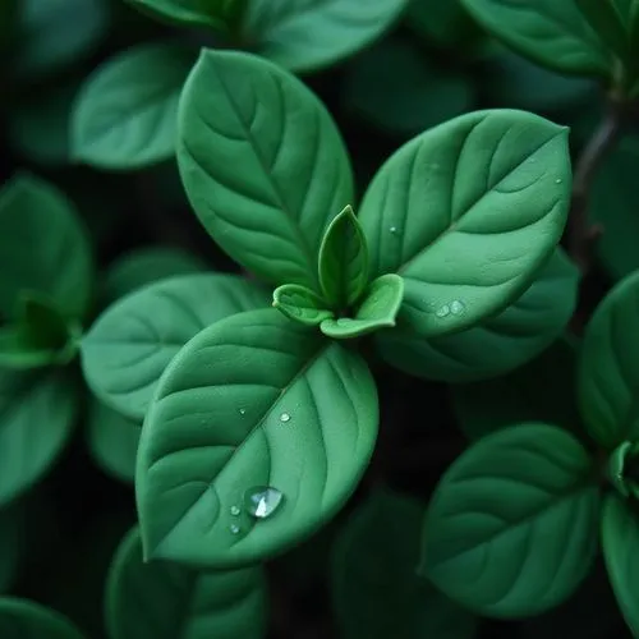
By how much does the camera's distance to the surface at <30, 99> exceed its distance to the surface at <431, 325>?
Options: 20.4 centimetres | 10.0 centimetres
10.0 centimetres
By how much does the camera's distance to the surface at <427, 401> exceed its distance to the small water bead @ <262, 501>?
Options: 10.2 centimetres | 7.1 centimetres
10.2 centimetres
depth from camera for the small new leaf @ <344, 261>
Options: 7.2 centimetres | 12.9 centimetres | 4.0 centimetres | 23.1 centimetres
23.1 centimetres
